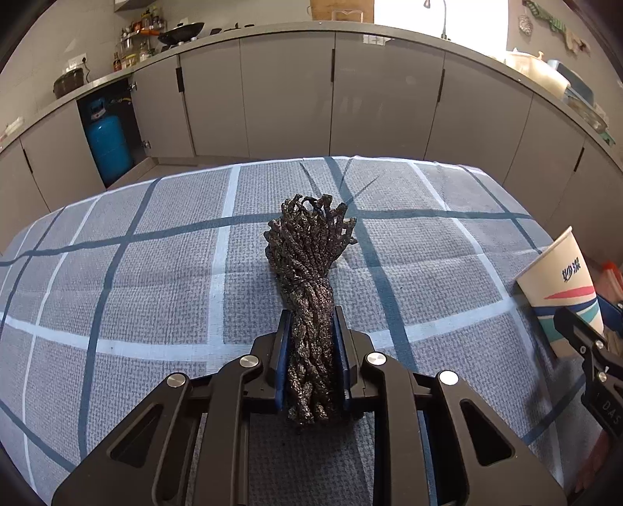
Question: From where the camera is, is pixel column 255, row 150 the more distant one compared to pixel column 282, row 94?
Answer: Yes

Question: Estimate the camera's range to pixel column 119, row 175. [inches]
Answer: ~47 inches

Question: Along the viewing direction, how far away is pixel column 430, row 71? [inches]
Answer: ~24 inches

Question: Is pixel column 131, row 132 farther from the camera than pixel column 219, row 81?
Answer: Yes

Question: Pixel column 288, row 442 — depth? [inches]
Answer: ~3 inches

